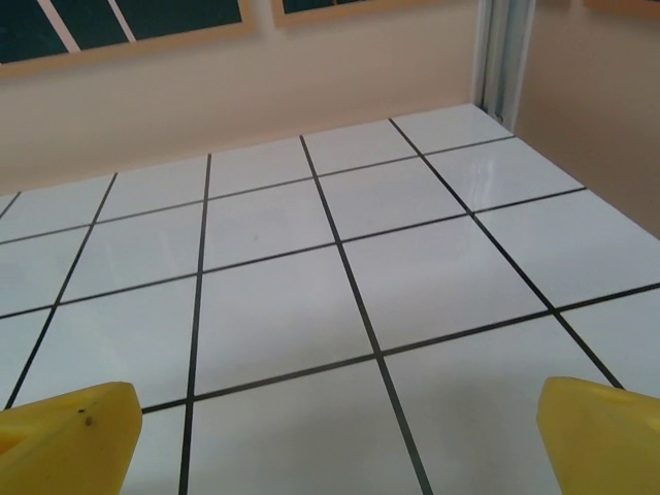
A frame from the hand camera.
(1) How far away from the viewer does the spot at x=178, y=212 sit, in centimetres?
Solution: 35 cm.
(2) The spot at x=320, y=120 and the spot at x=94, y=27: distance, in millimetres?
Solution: 238 mm.
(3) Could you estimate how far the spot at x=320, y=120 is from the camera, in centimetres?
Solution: 47 cm.
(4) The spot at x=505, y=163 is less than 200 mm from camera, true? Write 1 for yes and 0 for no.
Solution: 0
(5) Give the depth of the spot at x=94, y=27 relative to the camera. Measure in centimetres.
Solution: 38 cm.
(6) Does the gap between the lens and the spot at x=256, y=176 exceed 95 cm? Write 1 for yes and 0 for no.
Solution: 0
